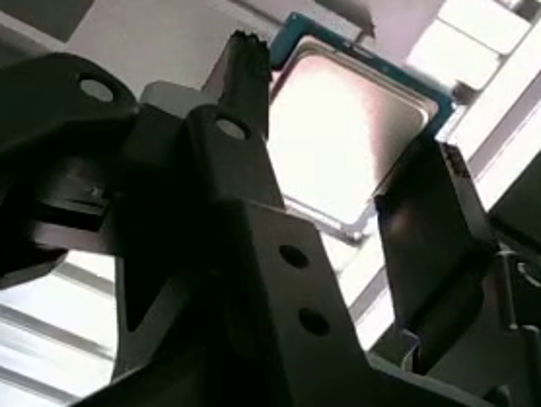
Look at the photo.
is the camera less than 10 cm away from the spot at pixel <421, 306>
no
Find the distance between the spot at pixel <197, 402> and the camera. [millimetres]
The spot at pixel <197, 402> sits about 75 mm away.
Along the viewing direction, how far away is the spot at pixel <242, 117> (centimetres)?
I'd estimate 11.7 cm.
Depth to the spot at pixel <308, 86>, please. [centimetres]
Approximately 14.5 cm.
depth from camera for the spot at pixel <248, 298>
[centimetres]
Somewhere near 8.1 cm.
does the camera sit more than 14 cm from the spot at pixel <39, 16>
yes
